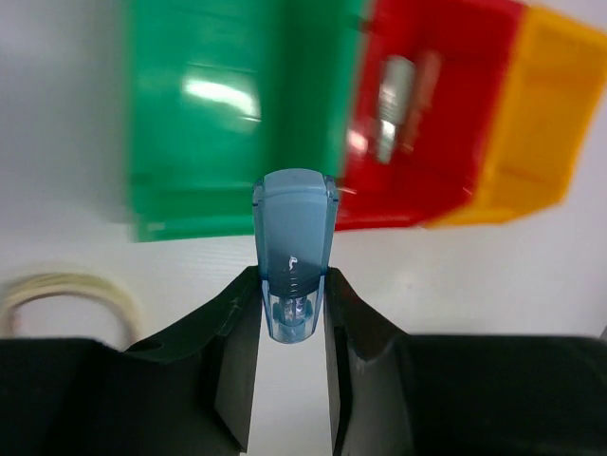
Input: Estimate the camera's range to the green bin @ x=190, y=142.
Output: About 25.0 cm
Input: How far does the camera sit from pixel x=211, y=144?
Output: About 25.6 cm
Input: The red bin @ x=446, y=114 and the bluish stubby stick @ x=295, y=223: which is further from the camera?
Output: The red bin
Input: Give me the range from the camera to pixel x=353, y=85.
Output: About 21.1 cm
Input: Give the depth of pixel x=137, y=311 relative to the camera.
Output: About 28.8 cm
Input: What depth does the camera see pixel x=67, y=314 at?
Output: About 26.7 cm
